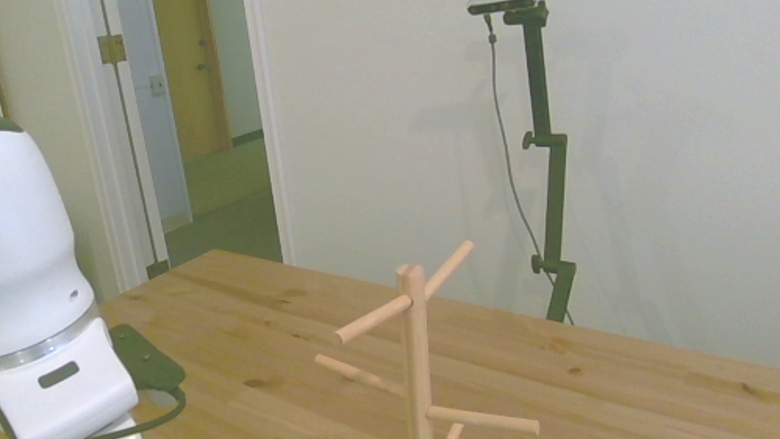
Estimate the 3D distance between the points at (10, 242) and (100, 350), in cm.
8.2
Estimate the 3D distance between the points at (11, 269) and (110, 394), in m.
0.09
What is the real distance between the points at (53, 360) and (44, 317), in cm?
2.5
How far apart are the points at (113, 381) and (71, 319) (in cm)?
4.9
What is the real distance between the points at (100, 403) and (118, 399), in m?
0.009
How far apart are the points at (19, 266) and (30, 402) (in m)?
0.07
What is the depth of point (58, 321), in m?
0.36
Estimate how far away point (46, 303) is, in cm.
35.7
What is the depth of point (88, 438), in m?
0.34
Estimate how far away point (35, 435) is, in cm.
31.7
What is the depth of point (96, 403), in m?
0.33
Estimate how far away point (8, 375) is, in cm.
34.7
